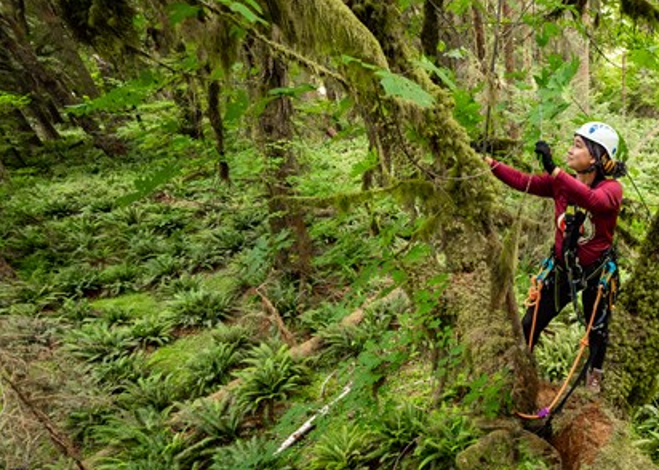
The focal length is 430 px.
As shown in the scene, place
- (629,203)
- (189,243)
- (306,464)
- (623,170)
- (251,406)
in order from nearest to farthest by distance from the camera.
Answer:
1. (623,170)
2. (629,203)
3. (306,464)
4. (251,406)
5. (189,243)

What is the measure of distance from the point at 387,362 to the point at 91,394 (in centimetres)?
624

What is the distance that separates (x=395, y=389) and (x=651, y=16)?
5.80 meters

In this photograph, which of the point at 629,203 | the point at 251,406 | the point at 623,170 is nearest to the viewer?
the point at 623,170

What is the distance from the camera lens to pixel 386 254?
2.60 metres

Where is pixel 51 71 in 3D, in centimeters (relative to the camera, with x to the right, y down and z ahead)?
(-1074, -651, 1967)

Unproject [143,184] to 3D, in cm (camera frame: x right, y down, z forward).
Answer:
(-82, -23, 216)

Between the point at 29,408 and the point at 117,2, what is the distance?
17.2ft

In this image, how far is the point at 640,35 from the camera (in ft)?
13.4

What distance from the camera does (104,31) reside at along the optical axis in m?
3.96

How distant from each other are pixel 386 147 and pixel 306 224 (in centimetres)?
752

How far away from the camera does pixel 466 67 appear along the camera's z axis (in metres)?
4.85

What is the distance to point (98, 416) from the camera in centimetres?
777

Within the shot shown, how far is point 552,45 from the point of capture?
356 inches

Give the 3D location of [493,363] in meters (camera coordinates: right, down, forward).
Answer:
(1.16, 0.91, 2.85)

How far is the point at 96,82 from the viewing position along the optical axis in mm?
20306

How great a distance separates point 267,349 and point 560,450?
6153 mm

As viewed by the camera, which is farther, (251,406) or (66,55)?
(66,55)

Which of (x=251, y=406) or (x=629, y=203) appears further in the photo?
(x=251, y=406)

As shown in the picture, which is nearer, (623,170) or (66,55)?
(623,170)

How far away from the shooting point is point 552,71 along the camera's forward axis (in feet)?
6.05

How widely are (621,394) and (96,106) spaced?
3.78 meters

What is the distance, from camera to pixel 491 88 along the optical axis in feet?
6.08
